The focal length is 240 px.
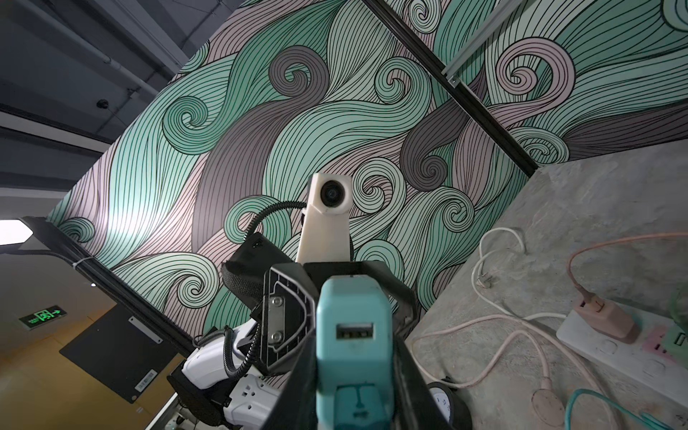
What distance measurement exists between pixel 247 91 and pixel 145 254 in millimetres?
502

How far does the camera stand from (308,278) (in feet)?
0.494

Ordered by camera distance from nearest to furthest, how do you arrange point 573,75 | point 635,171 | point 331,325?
point 331,325
point 635,171
point 573,75

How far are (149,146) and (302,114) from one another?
1.376 feet

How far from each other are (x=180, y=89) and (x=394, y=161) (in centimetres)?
62.7

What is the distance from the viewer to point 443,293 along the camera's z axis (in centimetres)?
68.8

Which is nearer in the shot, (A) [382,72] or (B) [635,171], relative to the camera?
(B) [635,171]

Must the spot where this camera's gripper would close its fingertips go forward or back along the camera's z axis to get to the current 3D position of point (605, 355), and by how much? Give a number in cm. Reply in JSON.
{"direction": "forward", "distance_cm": 20.1}

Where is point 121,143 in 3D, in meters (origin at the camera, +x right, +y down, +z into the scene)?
(-0.617, -0.169, 0.640)

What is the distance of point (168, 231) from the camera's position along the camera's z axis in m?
0.659

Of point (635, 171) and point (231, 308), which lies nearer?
point (635, 171)

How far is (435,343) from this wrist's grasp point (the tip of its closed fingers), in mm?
581

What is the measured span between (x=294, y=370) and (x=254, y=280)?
0.194 meters

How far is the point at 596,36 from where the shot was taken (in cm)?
43.9

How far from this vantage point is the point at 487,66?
0.632m

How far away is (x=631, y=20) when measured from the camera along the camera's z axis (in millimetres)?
394

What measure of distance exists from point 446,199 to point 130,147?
2.955 ft

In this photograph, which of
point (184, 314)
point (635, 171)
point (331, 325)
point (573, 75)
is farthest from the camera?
point (184, 314)

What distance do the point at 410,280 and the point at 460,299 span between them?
0.163 meters

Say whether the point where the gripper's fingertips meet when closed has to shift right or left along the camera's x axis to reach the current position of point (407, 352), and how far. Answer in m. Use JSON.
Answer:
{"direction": "right", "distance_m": 0.019}

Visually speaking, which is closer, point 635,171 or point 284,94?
point 635,171

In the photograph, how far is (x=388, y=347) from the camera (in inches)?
3.14

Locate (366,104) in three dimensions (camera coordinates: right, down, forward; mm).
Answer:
(37, -301, 724)

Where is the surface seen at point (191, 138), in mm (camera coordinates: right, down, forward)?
(-446, -189, 664)

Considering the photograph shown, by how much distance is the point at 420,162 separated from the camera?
0.746 metres

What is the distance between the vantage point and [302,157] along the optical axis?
0.704 metres

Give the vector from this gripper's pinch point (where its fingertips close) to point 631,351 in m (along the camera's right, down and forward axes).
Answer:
(0.321, 0.101, 0.183)
